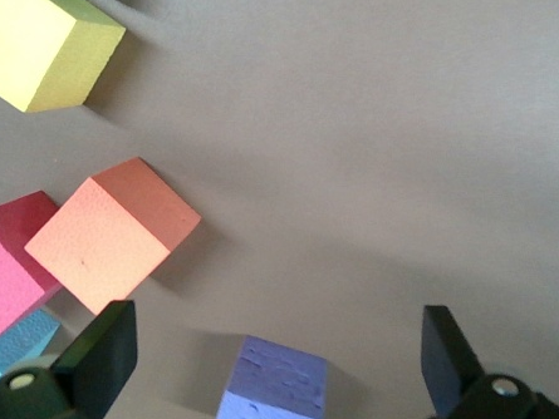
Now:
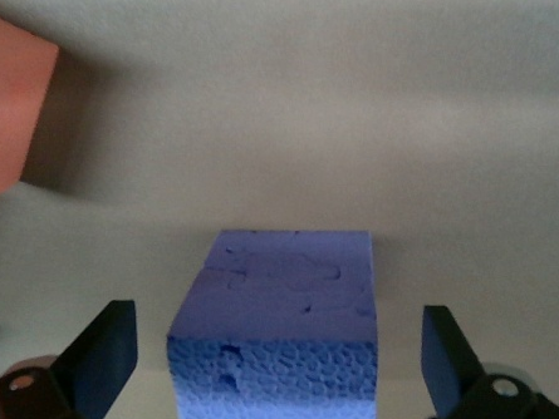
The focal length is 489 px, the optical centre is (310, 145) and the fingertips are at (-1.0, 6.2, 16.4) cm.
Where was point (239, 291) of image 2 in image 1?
[258, 376]
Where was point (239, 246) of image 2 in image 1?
[257, 348]
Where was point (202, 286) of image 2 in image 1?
[239, 367]
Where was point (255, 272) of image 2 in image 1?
[265, 367]
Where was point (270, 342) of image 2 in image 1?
[271, 407]
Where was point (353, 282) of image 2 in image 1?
[314, 388]
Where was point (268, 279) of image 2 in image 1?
[271, 373]
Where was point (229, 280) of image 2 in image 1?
[252, 368]
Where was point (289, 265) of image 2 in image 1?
[283, 367]
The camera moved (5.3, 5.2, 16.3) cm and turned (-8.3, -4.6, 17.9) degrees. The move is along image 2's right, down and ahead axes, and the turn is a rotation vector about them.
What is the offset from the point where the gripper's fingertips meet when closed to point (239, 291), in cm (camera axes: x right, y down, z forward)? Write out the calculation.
In image 1: (258, 376)
Lens distortion: small
Corrected for the turn = (258, 376) rotated by (8.3, 4.6, -17.9) degrees = (357, 294)
Parallax in x = 357 - 239 = 118 px
Pixels from centre = 357 - 310 = 47 px
Depth = (focal length * move right - pixels from centre * move ahead) / parallax = (489 * 5.3 - 47 * 16.3) / 118 = (2591.7 - 766.1) / 118 = 1825.6 / 118 = 15.5 cm
Right of the camera = (x - centre x) * depth / focal length = (239 - 310) * 15.5 / 489 = -2.3 cm
Down from the camera = (y - centre y) * depth / focal length = (291 - 145) * 15.5 / 489 = 4.6 cm
Offset = (right, down, depth) - fingertips = (-2.3, 4.6, 15.5) - (-1.0, 6.2, 16.4) = (-1.3, -1.6, -0.9) cm
Would the fingertips close on that exact spot? maybe
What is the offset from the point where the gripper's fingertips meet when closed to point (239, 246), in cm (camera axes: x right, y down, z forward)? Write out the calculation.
In image 1: (257, 348)
Lens distortion: small
Corrected for the turn = (257, 348) rotated by (8.3, 4.6, -17.9) degrees = (349, 270)
Parallax in x = 349 - 239 = 110 px
Pixels from centre = 349 - 310 = 39 px
Depth = (focal length * move right - pixels from centre * move ahead) / parallax = (489 * 5.3 - 39 * 16.3) / 110 = (2591.7 - 635.7) / 110 = 1956 / 110 = 17.8 cm
Right of the camera = (x - centre x) * depth / focal length = (239 - 310) * 17.8 / 489 = -2.6 cm
Down from the camera = (y - centre y) * depth / focal length = (246 - 145) * 17.8 / 489 = 3.7 cm
Offset = (right, down, depth) - fingertips = (-2.6, 3.7, 17.8) - (-1.0, 6.2, 16.4) = (-1.6, -2.5, 1.4) cm
Would the fingertips close on that exact spot? no
